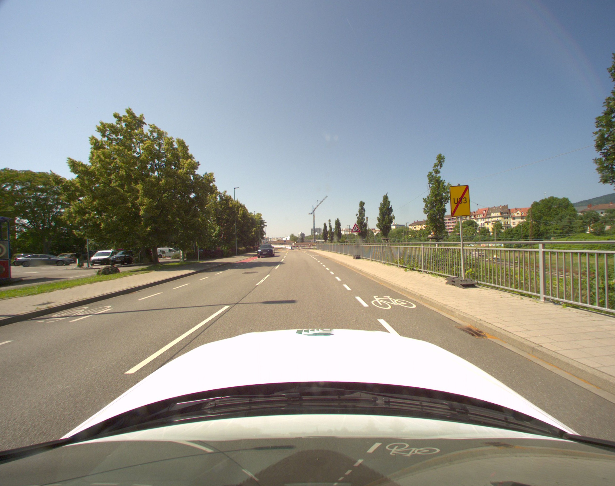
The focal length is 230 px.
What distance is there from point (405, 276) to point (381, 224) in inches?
389

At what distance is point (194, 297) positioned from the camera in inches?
277

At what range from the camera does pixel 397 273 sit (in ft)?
33.1

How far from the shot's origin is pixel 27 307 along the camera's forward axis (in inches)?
241

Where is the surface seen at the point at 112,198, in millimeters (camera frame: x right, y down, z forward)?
(-12542, -2715, 14500)

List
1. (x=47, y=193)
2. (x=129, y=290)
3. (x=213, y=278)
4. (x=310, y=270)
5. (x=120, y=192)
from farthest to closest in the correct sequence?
(x=47, y=193), (x=120, y=192), (x=310, y=270), (x=213, y=278), (x=129, y=290)

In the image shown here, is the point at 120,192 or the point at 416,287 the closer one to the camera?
the point at 416,287

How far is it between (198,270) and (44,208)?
1616 inches

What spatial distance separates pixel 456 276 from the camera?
771 centimetres

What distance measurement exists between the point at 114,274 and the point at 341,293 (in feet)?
43.2

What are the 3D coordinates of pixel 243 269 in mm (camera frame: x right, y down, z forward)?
(-4404, 1786, 14841)

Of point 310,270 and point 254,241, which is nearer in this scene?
point 310,270

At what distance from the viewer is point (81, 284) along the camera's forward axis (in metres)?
9.51

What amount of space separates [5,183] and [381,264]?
2156 inches

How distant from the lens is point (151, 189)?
1462 cm

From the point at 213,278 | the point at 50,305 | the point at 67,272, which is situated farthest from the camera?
the point at 67,272

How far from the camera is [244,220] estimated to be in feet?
147

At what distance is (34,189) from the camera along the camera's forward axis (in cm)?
3550

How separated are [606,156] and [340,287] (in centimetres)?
682

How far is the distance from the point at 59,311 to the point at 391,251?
44.3 feet

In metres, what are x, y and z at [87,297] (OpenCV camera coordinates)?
(-7.05, 1.72, 7.22)

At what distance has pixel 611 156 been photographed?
4.59m

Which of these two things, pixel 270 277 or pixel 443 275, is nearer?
pixel 443 275
